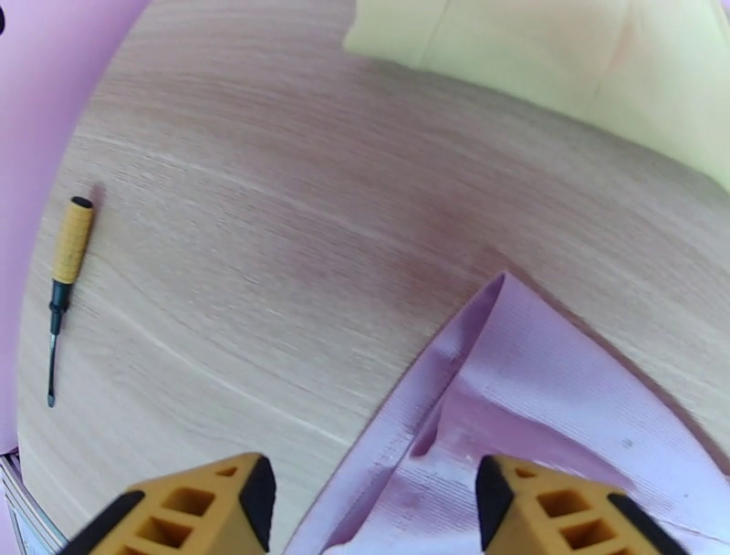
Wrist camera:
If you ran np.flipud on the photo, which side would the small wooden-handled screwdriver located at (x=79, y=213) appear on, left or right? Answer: left
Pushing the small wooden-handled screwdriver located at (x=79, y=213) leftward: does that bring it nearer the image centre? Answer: no
